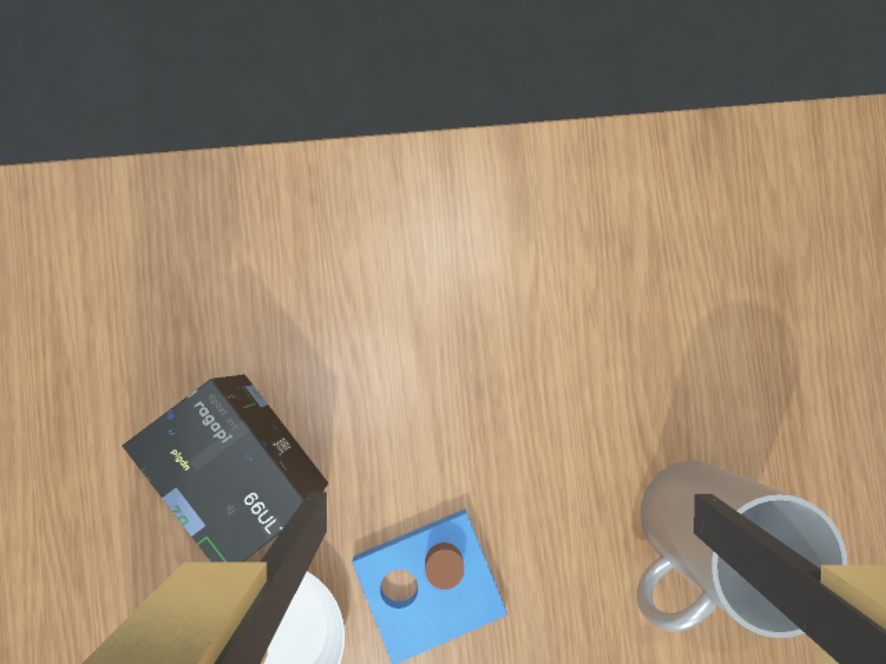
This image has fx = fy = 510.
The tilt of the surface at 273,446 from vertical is 1 degree.
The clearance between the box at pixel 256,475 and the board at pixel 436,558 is 5 centimeters.
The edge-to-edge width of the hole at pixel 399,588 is 3 centimeters.
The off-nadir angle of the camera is 4 degrees.
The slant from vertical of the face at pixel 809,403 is 90 degrees.
